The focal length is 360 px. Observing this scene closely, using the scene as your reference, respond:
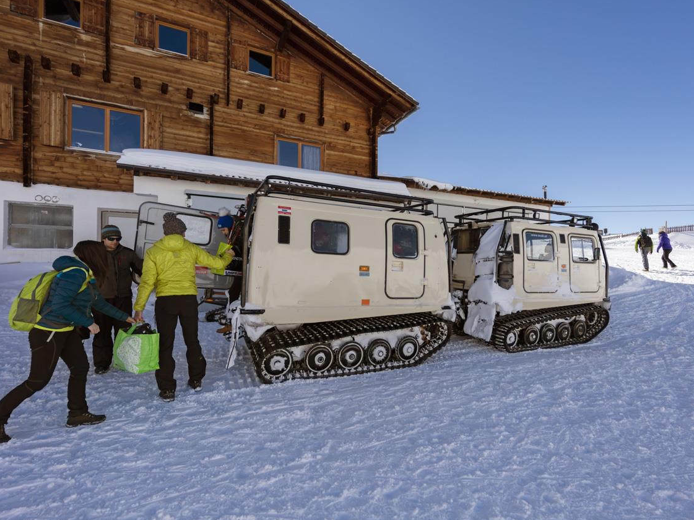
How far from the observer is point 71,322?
333cm

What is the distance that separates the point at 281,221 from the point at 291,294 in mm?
959

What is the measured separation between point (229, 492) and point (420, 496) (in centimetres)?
132

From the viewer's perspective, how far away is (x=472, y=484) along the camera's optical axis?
2.55 metres

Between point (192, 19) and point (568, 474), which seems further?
point (192, 19)

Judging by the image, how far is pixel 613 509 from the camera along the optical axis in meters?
2.28

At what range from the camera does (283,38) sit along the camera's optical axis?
13.6 m

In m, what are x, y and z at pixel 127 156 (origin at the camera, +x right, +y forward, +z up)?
(-5.56, 9.60, 2.62)

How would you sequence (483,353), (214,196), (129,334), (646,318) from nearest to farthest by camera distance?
(129,334) < (483,353) < (646,318) < (214,196)

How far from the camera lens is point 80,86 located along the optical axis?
455 inches

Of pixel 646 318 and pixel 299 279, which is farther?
pixel 646 318

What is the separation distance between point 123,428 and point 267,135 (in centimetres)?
1175

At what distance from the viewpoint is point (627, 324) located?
792cm

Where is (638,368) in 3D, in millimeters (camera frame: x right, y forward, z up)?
(4188, 4984, -1566)

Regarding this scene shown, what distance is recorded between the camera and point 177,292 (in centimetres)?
415

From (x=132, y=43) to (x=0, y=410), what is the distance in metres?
12.8

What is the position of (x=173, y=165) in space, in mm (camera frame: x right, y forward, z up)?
(-4443, 9641, 2423)

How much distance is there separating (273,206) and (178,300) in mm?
1597

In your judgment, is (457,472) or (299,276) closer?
(457,472)

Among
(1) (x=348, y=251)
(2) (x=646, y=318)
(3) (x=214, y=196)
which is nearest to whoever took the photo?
(1) (x=348, y=251)

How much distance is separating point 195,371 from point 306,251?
6.38 ft

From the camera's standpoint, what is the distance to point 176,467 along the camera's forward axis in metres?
2.82

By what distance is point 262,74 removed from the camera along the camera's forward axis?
13.7 metres
